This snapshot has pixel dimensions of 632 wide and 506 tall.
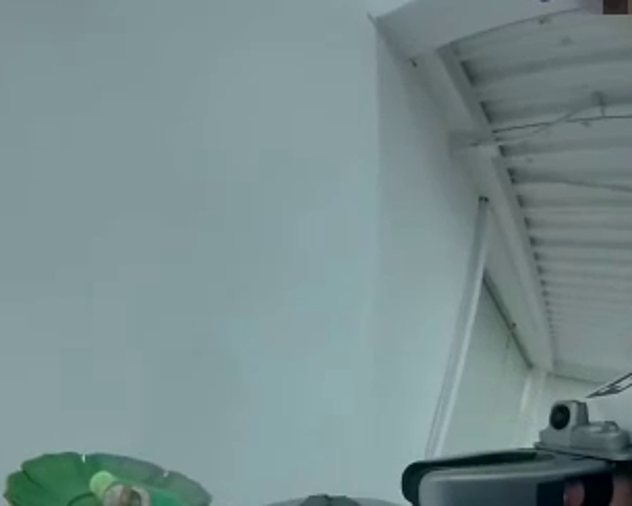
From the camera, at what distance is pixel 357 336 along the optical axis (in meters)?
0.91

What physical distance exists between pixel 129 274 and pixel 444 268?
126.0 cm

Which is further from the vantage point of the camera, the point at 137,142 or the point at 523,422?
the point at 523,422

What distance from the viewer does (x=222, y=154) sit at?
2.170 feet

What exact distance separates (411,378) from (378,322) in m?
0.35

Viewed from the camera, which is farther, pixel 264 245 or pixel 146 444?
pixel 264 245

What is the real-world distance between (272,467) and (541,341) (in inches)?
152.52

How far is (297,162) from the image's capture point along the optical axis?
0.80m

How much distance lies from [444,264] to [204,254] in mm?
1111

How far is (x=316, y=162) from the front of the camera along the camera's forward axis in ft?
2.79

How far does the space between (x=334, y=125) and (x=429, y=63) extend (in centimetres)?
66.4

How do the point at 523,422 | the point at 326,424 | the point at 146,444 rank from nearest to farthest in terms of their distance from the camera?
the point at 146,444 → the point at 326,424 → the point at 523,422

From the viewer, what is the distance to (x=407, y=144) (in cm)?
119.7

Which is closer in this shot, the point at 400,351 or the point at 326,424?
the point at 326,424

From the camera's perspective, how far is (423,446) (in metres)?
1.23

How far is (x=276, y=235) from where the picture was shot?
738 millimetres

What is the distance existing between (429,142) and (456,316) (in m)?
0.84

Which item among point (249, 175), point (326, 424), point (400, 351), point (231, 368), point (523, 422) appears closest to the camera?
point (231, 368)

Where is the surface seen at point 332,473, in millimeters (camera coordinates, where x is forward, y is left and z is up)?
(792, -50, -665)

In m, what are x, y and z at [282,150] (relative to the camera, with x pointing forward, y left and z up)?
(0.774, 0.079, 0.249)

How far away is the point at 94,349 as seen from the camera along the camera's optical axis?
0.45 meters

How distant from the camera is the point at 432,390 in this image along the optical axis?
1278mm

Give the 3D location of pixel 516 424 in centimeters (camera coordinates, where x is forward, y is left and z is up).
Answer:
(357.6, -296.2, -231.3)
